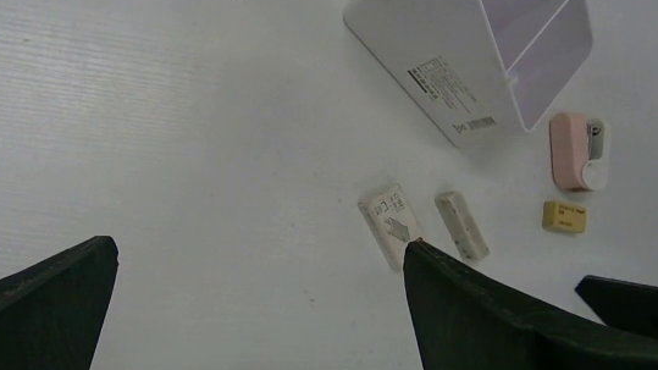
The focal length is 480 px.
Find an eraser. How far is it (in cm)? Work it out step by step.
Location: (386, 210)
Endpoints: (376, 237), (415, 217)
Apparent span = sqrt((415 - 376)**2 + (237 - 217)**2) = 44 px
Physical span ~ 3.2 cm
Depth = focal length * physical span / apparent span = 480 * 3.2 / 44 = 34.9 cm
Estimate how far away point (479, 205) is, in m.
0.376
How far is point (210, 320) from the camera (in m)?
0.310
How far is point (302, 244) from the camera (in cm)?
33.2
